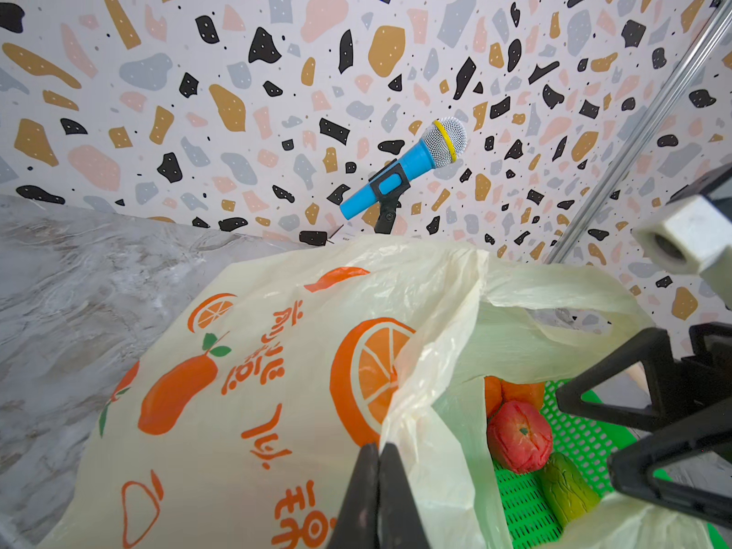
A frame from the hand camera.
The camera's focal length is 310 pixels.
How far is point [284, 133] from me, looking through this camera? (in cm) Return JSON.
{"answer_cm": 52}
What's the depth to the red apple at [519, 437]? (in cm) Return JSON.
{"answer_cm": 31}
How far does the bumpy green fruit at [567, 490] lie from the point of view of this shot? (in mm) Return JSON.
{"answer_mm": 299}
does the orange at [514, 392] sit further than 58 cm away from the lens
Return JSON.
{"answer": false}
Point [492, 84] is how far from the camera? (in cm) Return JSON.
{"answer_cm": 56}
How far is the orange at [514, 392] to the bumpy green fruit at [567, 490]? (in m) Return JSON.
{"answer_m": 0.10}
